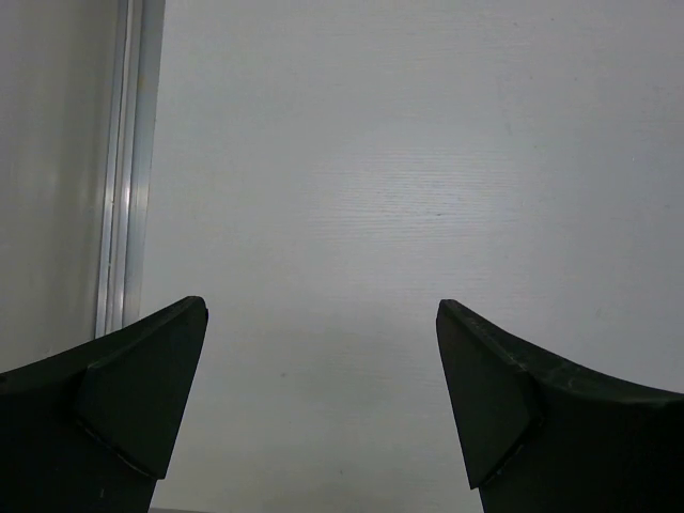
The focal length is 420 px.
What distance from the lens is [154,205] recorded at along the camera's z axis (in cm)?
44.1

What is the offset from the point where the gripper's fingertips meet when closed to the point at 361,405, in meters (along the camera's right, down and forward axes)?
(0.032, 0.120, 0.247)

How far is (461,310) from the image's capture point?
128 mm

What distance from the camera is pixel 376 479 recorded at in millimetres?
388

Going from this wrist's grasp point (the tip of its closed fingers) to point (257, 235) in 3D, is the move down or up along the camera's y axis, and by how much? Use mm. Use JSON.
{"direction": "up", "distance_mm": 42}

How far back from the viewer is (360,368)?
1.313 ft

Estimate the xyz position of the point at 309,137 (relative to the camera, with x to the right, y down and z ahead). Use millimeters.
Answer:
(-25, -126, 431)

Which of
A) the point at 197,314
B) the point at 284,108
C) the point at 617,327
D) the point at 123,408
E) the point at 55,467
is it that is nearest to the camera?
the point at 55,467

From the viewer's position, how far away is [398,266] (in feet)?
1.337

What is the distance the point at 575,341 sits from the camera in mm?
385

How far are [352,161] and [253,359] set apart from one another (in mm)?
219

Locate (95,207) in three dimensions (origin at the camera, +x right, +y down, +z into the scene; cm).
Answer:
(-25.9, -5.7, 45.3)

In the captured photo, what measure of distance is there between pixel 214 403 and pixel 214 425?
0.84 inches

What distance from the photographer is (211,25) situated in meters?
0.456

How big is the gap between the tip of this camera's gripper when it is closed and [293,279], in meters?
0.269

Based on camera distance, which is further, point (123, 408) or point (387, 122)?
point (387, 122)

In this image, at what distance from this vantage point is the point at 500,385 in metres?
0.091

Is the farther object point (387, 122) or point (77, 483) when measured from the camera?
point (387, 122)

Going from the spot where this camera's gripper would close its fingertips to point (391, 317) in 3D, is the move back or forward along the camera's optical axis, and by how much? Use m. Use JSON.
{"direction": "forward", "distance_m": 0.253}

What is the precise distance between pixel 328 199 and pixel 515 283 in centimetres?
19.7

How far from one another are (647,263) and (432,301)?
0.662 ft

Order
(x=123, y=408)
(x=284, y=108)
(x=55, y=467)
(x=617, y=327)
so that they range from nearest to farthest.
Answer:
1. (x=55, y=467)
2. (x=123, y=408)
3. (x=617, y=327)
4. (x=284, y=108)

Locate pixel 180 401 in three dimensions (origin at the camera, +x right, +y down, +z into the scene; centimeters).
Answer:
(-4.7, 4.3, 12.9)

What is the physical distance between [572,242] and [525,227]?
0.045 m

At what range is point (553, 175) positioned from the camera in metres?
0.404

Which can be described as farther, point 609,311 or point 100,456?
point 609,311

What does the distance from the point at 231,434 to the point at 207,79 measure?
0.368 metres
